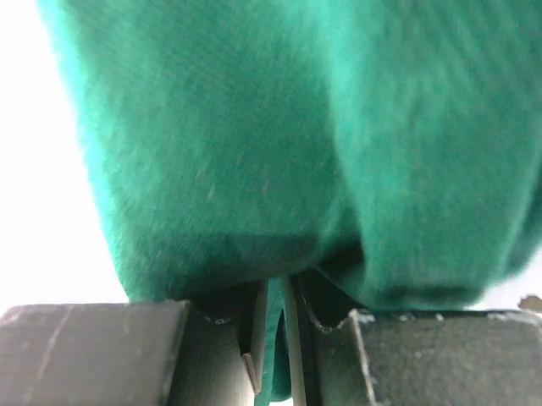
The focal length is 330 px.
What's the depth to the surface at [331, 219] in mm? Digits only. 83
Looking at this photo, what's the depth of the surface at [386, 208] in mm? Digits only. 77
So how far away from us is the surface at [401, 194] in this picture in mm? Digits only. 75
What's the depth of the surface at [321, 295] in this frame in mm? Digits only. 84
